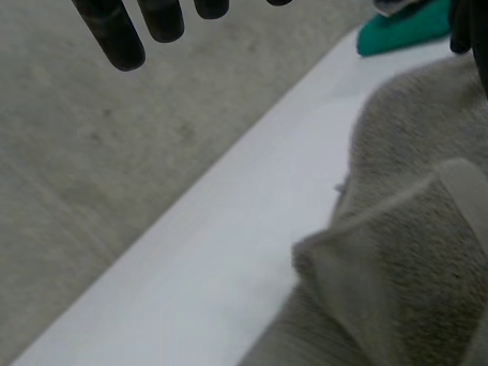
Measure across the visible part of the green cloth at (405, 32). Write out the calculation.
Physical size: about 4.4 cm
Opposite edges: (399, 13), (409, 45)
Apparent size = sqrt((409 - 399)^2 + (45 - 13)^2) = 34 px
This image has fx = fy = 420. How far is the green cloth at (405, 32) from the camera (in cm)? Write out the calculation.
Distance = focal length * physical size / apparent size = 420 * 4.4 / 34 = 54.4 cm
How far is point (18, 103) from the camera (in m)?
0.548
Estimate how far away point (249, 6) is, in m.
0.763
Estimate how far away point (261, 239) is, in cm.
38.2
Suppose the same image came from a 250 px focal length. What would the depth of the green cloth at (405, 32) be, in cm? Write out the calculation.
Distance = focal length * physical size / apparent size = 250 * 4.4 / 34 = 32.4 cm
